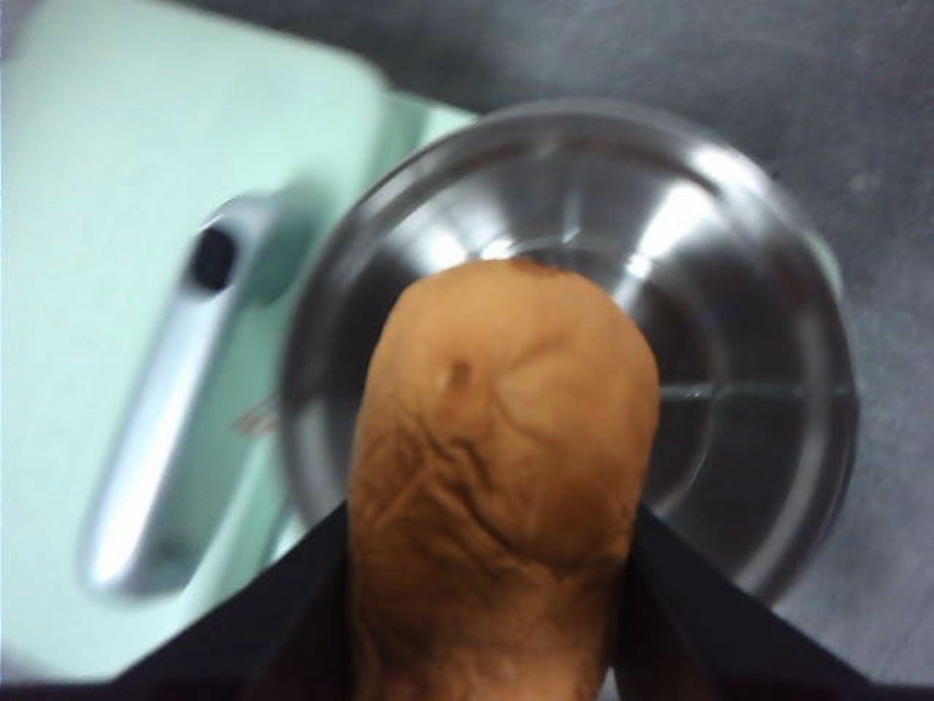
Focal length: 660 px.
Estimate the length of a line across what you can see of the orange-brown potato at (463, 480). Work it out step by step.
True span: about 3.9 cm
Edges: (350, 480), (642, 480)
Apparent span = 642 - 350 = 292 px
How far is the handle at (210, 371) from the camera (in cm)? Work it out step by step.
True span: about 13.9 cm
Edges: (126, 593), (278, 193)
Apparent span = sqrt((278 - 126)^2 + (593 - 193)^2) = 428 px
Depth = focal length * true span / apparent span = 660 * 13.9 / 428 = 21.4 cm
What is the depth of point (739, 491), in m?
0.184
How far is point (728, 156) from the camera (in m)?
0.167
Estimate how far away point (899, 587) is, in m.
0.288
